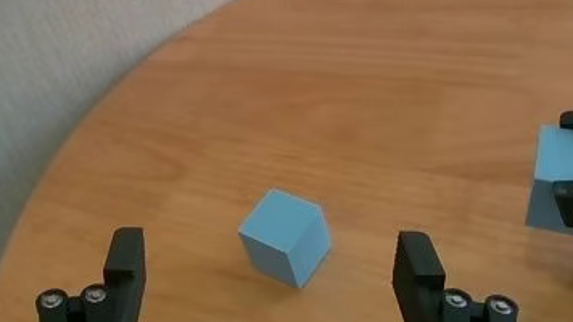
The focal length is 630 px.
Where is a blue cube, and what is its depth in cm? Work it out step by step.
Position in the image: (287, 239)
Edge pixels: (251, 213), (322, 260)
Apparent size = √((322 - 251)² + (260 - 213)²) = 85 px
Real size ≈ 4.2 cm
Depth = focal length × real size / apparent size = 630 × 4.2 / 85 = 31.1 cm
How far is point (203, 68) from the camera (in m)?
0.484
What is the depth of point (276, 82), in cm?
44.5
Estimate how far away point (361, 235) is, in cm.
32.0
